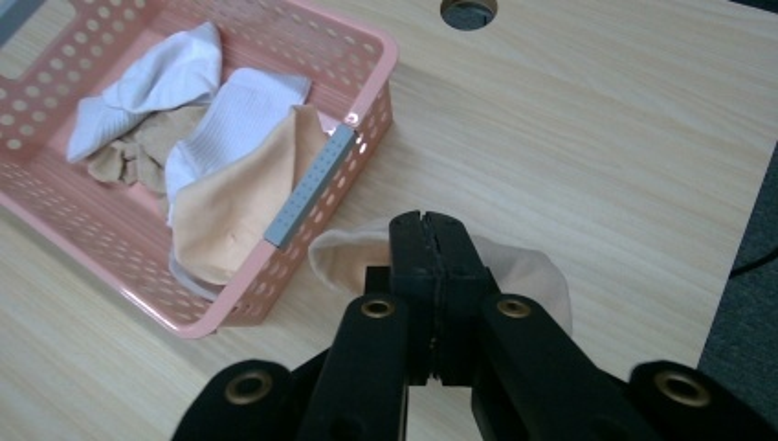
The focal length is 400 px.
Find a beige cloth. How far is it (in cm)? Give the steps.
Pixel: (228, 206)
Opposite edges: (181, 266), (303, 107)
Size in the image = √((303 - 181)² + (266 - 107)²) = 200 px
Physical size ≈ 13.8 cm
Depth = focal length × physical size / size in the image = 400 × 13.8 / 200 = 27.6 cm
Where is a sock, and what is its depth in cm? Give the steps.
Pixel: (257, 96)
Opposite edges: (167, 193), (281, 73)
Size in the image = √((281 - 167)² + (193 - 73)²) = 166 px
Physical size ≈ 13.2 cm
Depth = focal length × physical size / size in the image = 400 × 13.2 / 166 = 31.8 cm
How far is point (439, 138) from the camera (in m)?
0.31
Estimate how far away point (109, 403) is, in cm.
28.2
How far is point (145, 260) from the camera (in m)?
0.29
